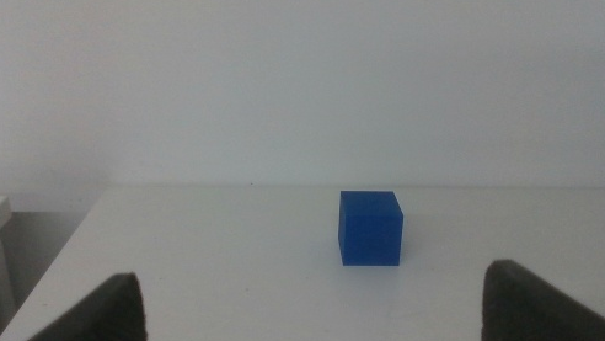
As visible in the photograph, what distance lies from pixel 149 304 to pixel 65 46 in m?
0.31

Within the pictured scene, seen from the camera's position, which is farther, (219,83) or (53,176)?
(53,176)

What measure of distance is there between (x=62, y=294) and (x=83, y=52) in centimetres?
27.0

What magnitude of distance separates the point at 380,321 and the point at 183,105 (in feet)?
1.10

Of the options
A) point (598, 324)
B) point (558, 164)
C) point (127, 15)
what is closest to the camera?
point (598, 324)

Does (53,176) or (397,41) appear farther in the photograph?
(53,176)

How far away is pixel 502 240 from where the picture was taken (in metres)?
0.55

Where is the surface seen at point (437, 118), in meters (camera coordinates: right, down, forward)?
(0.153, -0.059, 0.629)

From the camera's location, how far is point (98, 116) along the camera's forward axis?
0.63 m

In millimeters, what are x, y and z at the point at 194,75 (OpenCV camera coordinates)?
(-118, -104, 613)

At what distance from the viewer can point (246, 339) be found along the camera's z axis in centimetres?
41.3

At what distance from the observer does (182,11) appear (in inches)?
23.06

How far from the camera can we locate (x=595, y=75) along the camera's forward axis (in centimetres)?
60.8

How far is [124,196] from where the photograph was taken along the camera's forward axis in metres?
0.65

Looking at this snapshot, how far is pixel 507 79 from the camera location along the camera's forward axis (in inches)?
24.06

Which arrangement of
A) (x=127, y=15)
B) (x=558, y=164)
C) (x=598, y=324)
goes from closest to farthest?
(x=598, y=324) < (x=127, y=15) < (x=558, y=164)

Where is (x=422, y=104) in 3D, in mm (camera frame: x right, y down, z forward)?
(134, -75, 623)

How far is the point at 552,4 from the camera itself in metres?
0.58

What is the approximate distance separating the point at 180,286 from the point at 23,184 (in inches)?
12.06

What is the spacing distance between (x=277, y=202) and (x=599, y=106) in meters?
0.38

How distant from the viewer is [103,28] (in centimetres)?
59.3

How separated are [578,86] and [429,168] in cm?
18.3

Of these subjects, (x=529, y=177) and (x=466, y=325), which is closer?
(x=466, y=325)
